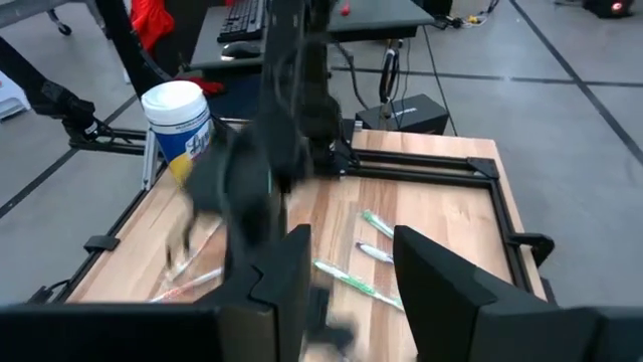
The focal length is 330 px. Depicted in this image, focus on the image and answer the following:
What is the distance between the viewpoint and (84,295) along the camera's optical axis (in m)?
0.537

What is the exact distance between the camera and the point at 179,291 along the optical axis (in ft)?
1.763

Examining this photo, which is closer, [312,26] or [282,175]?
[282,175]

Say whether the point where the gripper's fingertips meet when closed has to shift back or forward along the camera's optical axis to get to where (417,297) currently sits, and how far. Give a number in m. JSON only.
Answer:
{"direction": "back", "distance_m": 0.025}

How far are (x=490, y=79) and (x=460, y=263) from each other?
3194 mm

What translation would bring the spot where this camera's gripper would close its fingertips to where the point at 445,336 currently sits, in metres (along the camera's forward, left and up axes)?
(-0.039, -0.016, -0.015)

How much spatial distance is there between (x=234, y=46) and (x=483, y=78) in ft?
8.184

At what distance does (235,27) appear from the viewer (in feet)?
3.743

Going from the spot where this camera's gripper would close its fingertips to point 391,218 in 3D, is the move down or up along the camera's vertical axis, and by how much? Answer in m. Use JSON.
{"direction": "down", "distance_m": 0.054}

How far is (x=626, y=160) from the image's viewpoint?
79.96 inches

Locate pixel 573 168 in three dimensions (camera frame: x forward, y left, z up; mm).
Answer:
(1991, -1552, 83)

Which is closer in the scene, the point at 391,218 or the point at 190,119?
the point at 190,119

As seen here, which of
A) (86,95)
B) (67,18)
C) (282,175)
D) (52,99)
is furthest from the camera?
(67,18)

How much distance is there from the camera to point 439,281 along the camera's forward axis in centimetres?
7.1

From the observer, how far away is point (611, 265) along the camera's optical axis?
59.57 inches

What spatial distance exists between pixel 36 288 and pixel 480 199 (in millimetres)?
1819

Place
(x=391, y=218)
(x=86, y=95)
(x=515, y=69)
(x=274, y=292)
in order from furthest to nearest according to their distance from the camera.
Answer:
1. (x=515, y=69)
2. (x=86, y=95)
3. (x=391, y=218)
4. (x=274, y=292)

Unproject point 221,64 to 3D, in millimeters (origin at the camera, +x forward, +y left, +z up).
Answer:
(1021, 315, 368)

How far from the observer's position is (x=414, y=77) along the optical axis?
2833mm

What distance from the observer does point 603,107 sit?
2458 millimetres

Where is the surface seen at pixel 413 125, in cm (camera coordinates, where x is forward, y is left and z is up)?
(187.9, -53.0, 32.7)

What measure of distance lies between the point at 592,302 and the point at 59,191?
2762 millimetres

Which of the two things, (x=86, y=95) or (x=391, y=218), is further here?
(x=86, y=95)

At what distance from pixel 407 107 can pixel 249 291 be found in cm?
208.2

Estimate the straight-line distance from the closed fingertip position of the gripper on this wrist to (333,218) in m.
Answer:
0.538

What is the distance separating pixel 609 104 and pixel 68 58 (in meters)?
4.808

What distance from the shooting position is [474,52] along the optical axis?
316.8 centimetres
